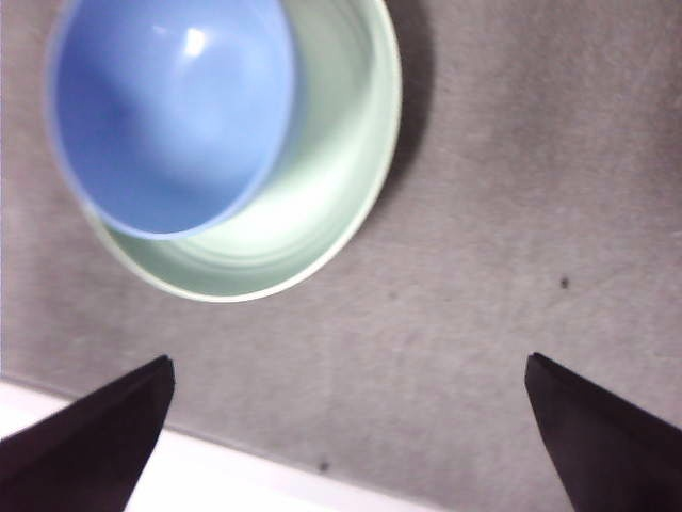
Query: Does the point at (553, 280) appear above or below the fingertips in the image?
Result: above
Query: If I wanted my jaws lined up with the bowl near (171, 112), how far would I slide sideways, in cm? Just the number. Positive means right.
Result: -10.3
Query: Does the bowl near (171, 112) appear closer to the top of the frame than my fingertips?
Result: yes
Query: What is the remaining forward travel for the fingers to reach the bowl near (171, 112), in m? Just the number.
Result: 0.185
